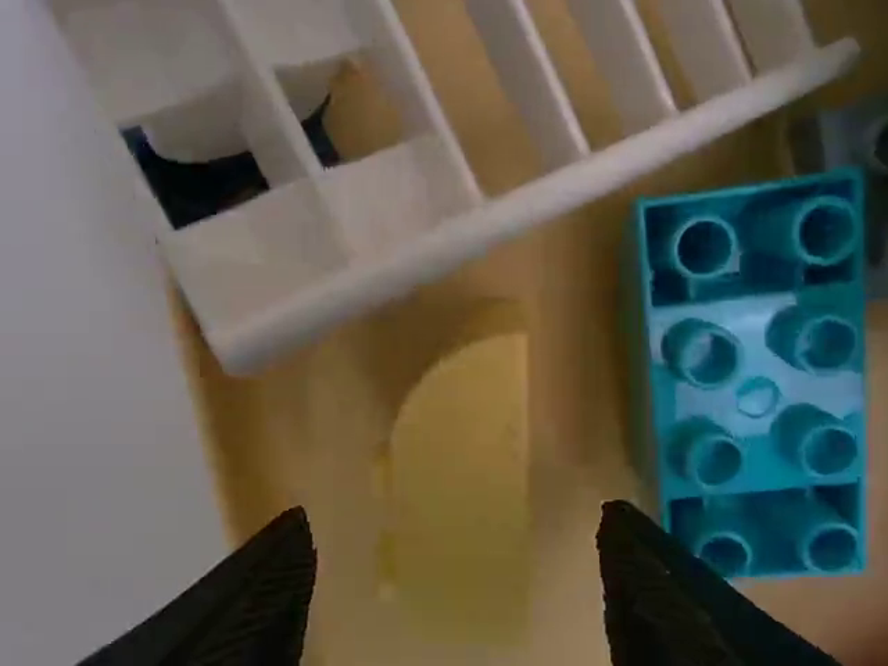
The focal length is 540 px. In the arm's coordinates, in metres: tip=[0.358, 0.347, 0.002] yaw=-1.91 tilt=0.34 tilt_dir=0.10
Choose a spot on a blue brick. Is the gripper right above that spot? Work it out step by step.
Blue brick: at (744, 276)
Spot straight below the gripper: (473, 485)
Offset right in the image ≈ 0.047 m
Offset up in the image ≈ 0.045 m
Image right, in the arm's axes = (cos(yaw), sin(yaw)) = (cos(-1.91), sin(-1.91)) = (-0.333, -0.943)
Image up, in the arm's axes = (-sin(yaw), cos(yaw)) = (0.943, -0.333)
Move = offset right × image right + offset up × image up = 0.047 × (-0.333, -0.943) + 0.045 × (0.943, -0.333) = (0.027, -0.059) m
Target = tip + move = (0.358, 0.347) + (0.027, -0.059) = (0.385, 0.288) m
Length of the move = √(0.027² + (-0.059)²) = 0.065 m
Lined up (within 0.02 m)? 0.065 ≥ 0.02, so no
